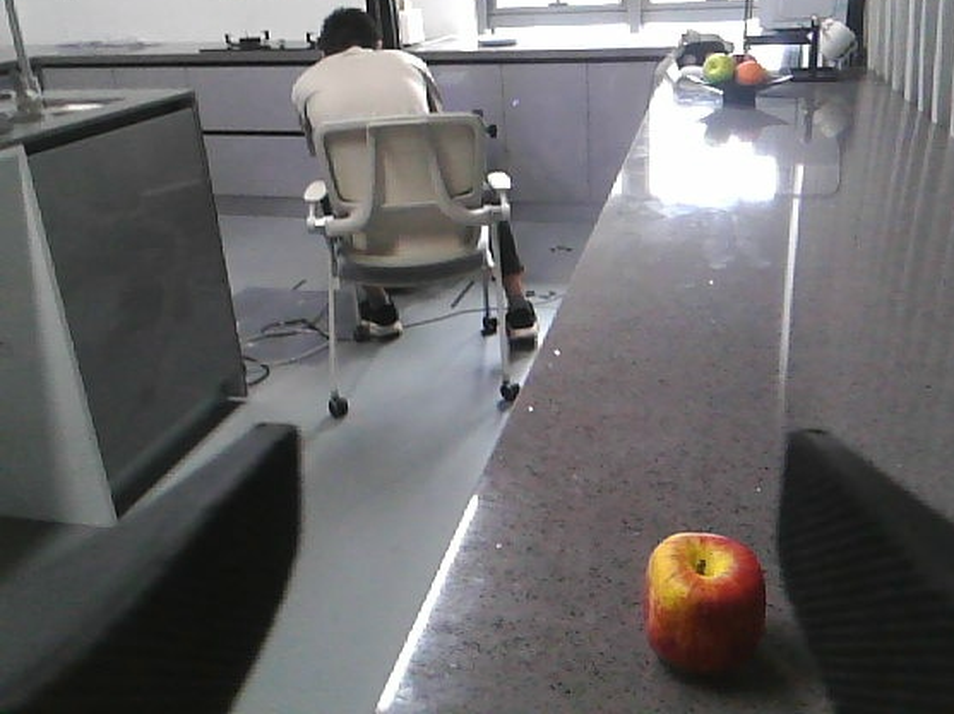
* **distance from camera to the wheeled chair @ x=408, y=220:** 2.31 m
* **the fruit bowl @ x=735, y=72 observed depth:** 2.26 m
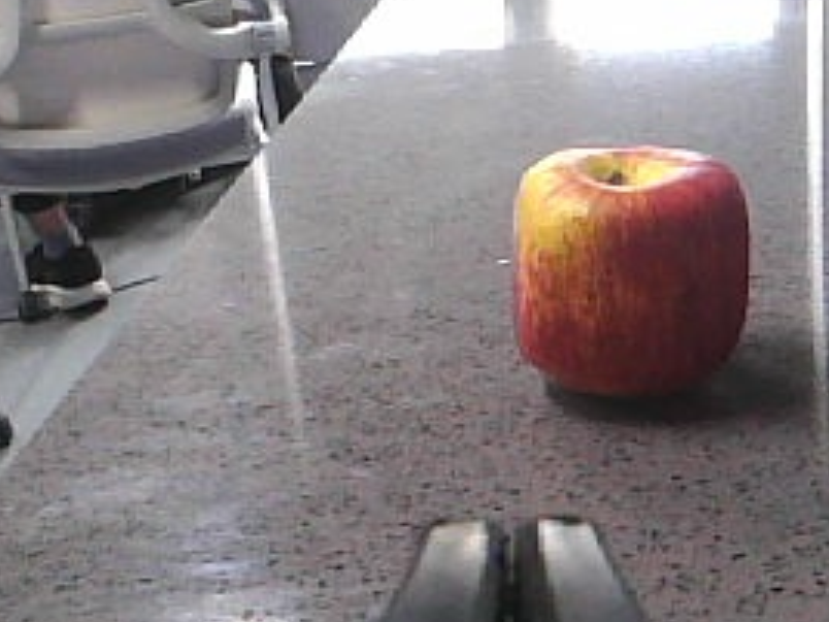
* **distance from camera to the apple @ x=635, y=270:** 0.40 m
